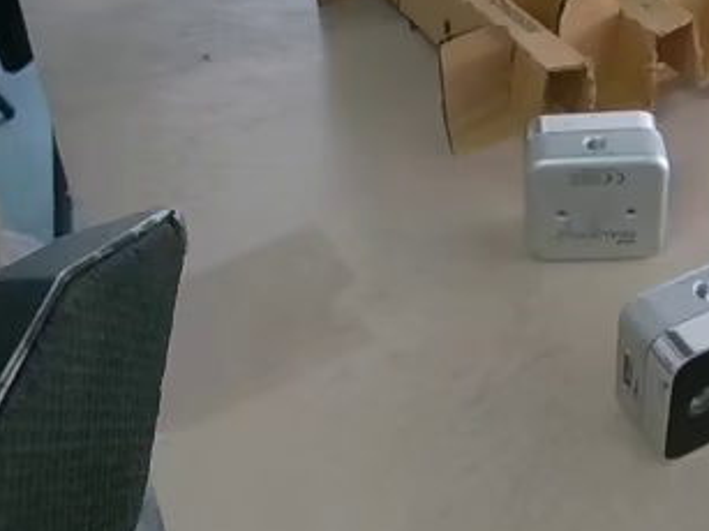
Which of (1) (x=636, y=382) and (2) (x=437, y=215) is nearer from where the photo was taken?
(1) (x=636, y=382)

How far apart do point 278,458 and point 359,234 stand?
0.085m

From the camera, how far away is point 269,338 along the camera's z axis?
0.276 metres

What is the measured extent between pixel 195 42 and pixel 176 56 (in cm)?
1.2

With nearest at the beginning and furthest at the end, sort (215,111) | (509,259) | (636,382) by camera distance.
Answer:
(636,382)
(509,259)
(215,111)

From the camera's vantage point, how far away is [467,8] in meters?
0.331

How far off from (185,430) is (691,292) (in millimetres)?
138

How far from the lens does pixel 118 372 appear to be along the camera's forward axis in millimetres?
86

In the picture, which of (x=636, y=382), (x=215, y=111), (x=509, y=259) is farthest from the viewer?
(x=215, y=111)

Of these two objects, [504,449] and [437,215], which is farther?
[437,215]

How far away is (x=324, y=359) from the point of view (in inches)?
10.51

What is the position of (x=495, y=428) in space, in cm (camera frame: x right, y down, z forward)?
(3.7, 4.2, 24.1)

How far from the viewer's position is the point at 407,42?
38.3 centimetres

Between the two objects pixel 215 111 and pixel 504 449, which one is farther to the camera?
pixel 215 111

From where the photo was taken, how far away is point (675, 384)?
204 millimetres

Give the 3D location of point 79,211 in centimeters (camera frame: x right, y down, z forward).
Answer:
(-9.6, -2.0, 33.0)

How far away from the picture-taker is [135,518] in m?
0.090

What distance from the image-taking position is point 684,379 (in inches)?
8.06

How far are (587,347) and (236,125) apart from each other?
170 millimetres

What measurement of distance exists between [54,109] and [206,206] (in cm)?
10.2

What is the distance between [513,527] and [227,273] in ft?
0.411

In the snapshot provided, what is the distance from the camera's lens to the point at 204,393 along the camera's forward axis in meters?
0.265

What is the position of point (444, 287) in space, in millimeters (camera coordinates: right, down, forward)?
(28, 6, 279)
